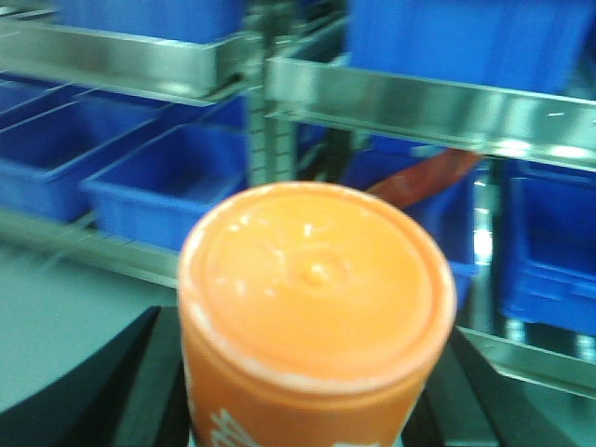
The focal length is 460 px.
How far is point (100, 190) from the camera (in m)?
1.208
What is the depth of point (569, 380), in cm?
101.4
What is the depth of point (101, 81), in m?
0.919
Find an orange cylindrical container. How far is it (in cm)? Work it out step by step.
Position in the image: (318, 293)
Edges: (180, 314), (453, 314)
Size in the image = 453 − 180 = 273 px
True size ≈ 4.8 cm
Depth = focal length × true size ÷ size in the image = 460 × 4.8 ÷ 273 = 8.1 cm
